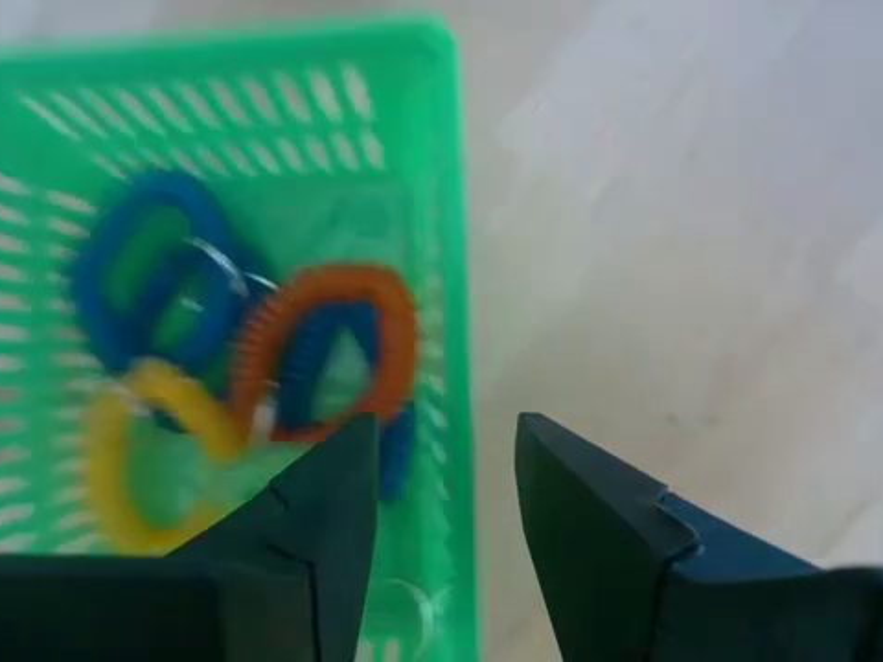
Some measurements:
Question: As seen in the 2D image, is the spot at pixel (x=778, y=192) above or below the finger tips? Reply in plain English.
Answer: The spot at pixel (x=778, y=192) appears above the finger tips in the 2D image.

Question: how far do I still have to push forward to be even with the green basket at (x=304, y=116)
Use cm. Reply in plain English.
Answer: I'd say 4.5 cm.

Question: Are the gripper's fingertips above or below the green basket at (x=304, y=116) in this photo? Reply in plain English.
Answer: The gripper's fingertips appear below the green basket at (x=304, y=116) in the photo.

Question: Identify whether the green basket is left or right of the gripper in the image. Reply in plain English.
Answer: The green basket? left.

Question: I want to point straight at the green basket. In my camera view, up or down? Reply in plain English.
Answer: Shift up.

